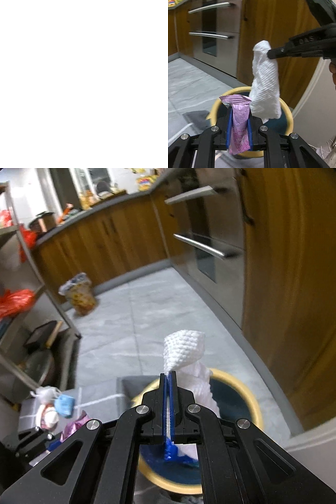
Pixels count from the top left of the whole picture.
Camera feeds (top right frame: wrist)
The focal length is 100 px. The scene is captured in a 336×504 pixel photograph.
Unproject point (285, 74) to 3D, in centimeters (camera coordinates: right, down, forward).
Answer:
(16.8, -4.9, 47.9)

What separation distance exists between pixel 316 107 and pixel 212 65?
77.8 centimetres

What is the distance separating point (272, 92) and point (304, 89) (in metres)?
0.351

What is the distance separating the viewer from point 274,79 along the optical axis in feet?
0.603

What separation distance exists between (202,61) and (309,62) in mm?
839

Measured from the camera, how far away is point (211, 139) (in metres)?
0.061

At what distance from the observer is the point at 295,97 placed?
1.643ft

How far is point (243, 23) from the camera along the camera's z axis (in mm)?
457

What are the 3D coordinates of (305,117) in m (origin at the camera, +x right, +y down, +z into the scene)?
(0.253, 0.150, 0.393)

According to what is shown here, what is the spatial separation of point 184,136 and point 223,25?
629 millimetres

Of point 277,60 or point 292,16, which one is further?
point 277,60

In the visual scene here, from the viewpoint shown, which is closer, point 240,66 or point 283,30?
point 283,30

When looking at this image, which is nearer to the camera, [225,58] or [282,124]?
[282,124]

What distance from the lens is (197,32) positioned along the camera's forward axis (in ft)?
2.195

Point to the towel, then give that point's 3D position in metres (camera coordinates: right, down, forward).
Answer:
(265, 83), at (0.025, 0.000, 0.185)

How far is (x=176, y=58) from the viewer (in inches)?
41.83

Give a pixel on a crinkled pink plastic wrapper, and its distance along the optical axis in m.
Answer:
(240,122), 0.097 m

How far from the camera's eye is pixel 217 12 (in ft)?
1.599

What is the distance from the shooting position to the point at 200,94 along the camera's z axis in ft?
2.129
